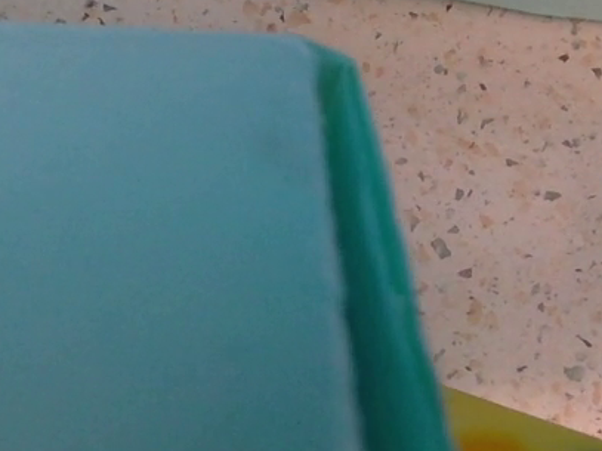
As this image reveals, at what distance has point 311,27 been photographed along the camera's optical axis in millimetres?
127

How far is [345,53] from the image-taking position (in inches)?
5.01

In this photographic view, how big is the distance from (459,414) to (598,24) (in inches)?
4.08

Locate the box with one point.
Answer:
(70, 280)

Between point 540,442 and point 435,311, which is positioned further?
point 435,311

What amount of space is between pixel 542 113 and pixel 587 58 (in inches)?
0.69

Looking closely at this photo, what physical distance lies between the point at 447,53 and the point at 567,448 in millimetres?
90

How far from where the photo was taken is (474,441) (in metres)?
0.07

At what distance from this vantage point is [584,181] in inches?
5.16

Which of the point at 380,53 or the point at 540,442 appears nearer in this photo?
the point at 540,442

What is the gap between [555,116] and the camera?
13.1 cm

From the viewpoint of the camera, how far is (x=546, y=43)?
13.1 cm

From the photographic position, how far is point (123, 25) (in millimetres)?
124

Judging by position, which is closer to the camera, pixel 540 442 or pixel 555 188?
pixel 540 442

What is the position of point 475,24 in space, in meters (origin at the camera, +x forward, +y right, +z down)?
(0.130, 0.040, -0.046)

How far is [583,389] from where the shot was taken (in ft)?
0.43

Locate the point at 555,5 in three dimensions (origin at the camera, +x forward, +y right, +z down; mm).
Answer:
(125, 57, -49)
